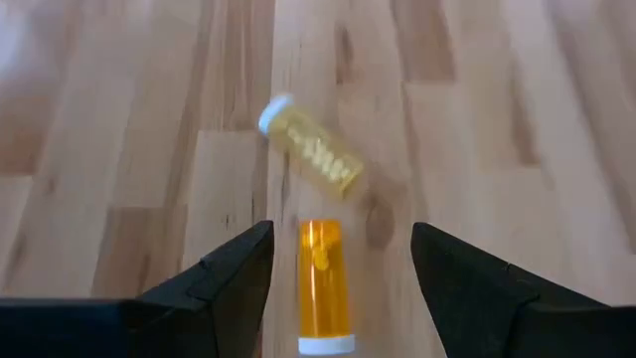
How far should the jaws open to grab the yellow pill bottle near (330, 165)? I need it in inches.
1.1

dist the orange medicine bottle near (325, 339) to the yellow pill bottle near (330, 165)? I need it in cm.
9.6

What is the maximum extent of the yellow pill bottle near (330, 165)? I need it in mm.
67

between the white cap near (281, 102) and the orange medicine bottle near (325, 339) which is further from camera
white cap

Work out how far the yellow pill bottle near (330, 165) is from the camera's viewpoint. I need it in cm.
19.6

